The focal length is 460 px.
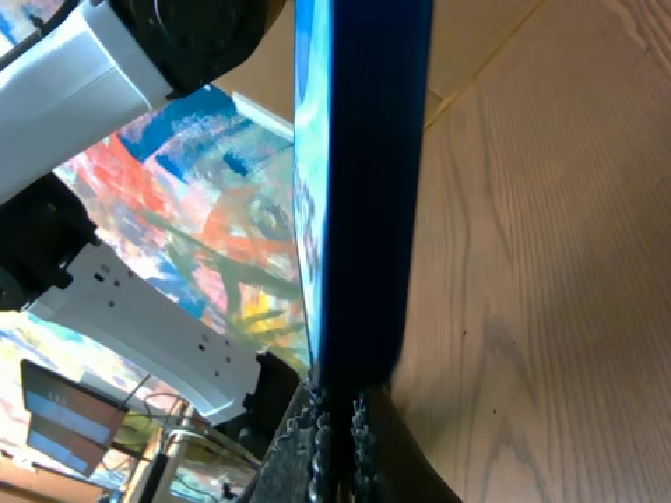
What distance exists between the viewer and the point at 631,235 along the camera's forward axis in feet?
1.082

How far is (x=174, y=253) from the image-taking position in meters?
1.183

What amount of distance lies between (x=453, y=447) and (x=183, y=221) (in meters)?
0.886

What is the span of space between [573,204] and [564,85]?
178 mm

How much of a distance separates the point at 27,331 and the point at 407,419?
1.730 m

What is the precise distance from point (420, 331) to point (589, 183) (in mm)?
237

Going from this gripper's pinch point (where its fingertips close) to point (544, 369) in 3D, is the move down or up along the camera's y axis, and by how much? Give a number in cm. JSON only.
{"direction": "down", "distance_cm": 5.4}

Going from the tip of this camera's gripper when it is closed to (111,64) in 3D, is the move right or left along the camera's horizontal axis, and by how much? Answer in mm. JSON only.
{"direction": "left", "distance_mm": 104}

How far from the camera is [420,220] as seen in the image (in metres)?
0.677

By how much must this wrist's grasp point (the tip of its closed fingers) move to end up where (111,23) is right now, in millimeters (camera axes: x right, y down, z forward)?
(-98, -136, 103)

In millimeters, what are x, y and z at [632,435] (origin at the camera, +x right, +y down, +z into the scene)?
(172, 106, 264)

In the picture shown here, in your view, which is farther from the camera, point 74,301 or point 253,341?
point 253,341

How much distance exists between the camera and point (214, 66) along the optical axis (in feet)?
0.683

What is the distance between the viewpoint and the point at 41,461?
271.6cm

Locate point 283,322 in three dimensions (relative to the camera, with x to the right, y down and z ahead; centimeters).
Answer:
(-15.4, 20.7, 133.7)

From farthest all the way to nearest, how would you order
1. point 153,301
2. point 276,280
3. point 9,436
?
point 9,436
point 276,280
point 153,301

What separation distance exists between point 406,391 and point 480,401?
4.79 inches

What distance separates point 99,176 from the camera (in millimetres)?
1030

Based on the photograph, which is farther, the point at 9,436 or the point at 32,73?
the point at 9,436

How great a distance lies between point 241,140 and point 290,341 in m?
0.692

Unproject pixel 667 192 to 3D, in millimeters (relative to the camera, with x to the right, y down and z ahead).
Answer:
(233, -42, 319)

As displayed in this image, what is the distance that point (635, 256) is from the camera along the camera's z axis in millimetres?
318

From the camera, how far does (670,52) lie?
37.9cm

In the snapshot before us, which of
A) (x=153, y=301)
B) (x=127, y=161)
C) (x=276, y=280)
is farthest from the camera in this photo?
(x=276, y=280)

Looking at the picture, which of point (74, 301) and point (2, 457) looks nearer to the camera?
point (74, 301)

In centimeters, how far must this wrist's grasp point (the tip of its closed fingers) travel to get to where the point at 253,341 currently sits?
137.6

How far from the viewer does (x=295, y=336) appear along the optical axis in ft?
4.513
